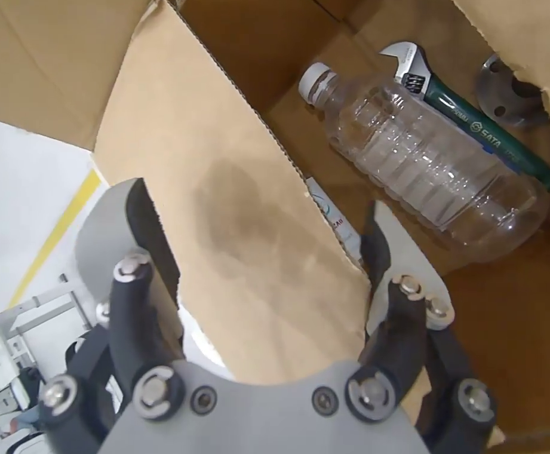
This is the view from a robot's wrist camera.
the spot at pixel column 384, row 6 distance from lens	19.4 centimeters
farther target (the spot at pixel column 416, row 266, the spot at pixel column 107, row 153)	the spot at pixel column 107, row 153
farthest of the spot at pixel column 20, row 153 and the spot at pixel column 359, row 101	the spot at pixel column 20, row 153
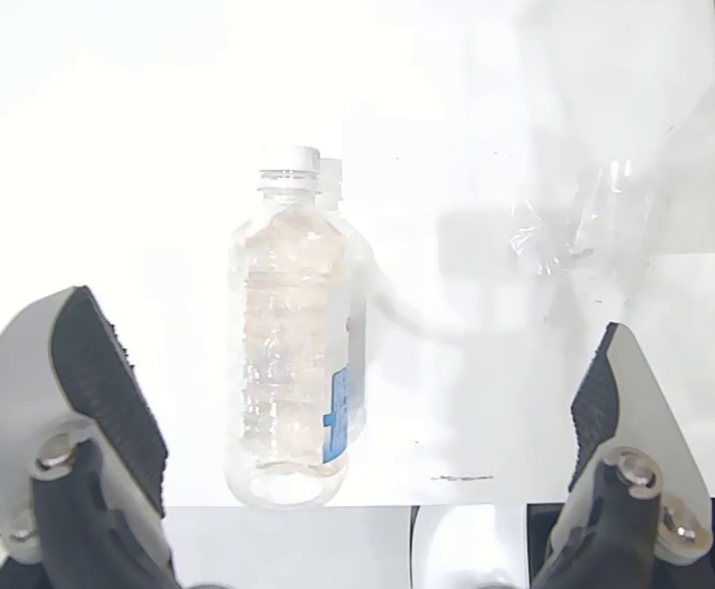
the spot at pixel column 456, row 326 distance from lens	28.6 centimeters
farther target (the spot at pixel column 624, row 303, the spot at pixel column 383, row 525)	the spot at pixel column 383, row 525
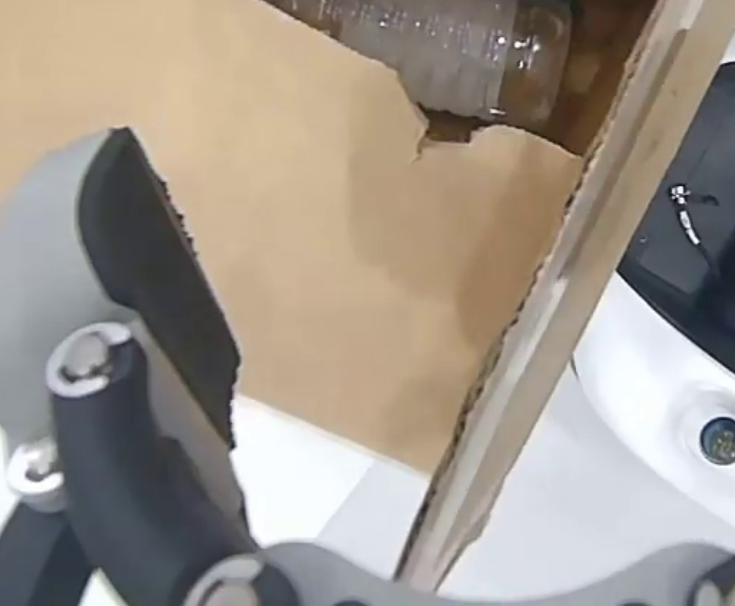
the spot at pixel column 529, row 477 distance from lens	106.5 centimeters
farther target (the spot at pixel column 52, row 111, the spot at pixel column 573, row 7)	the spot at pixel column 573, row 7
